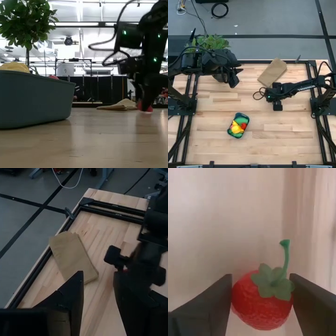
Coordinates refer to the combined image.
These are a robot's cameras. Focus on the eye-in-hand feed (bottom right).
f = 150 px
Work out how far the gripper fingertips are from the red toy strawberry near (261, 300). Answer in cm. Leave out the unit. 2.2
